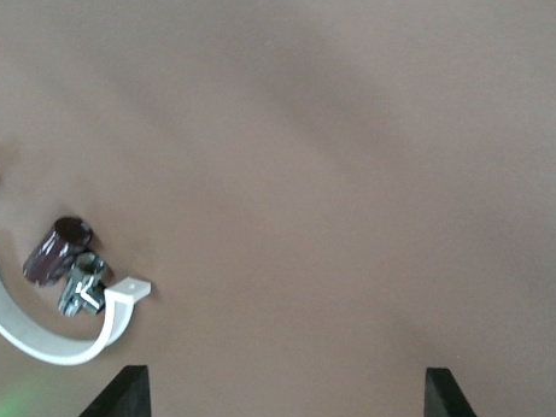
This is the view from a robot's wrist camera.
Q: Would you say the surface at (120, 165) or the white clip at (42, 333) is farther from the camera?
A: white clip at (42, 333)
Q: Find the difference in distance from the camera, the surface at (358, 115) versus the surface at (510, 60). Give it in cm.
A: 3.9
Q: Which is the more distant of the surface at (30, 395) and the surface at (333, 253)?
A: surface at (30, 395)
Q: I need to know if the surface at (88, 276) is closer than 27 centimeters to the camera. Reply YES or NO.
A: NO
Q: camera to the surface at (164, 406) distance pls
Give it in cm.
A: 42.0
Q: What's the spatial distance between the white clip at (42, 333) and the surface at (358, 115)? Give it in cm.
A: 35.4
